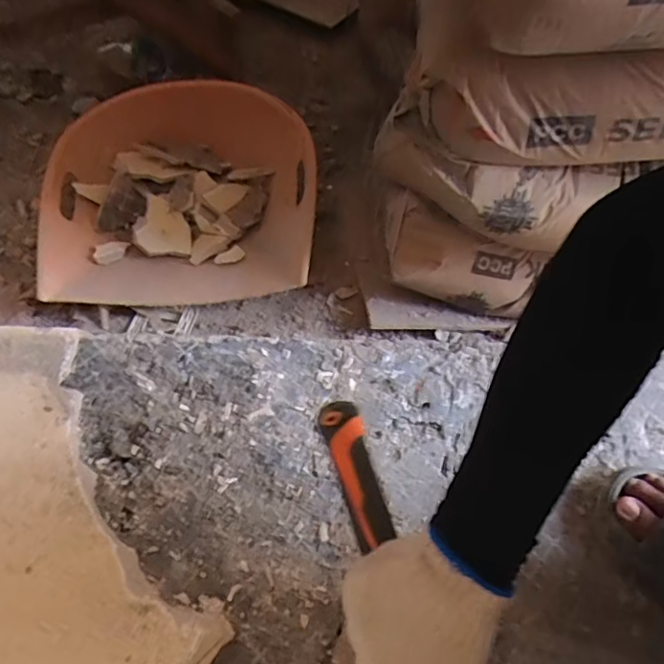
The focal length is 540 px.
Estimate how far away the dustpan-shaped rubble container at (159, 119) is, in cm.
85.2
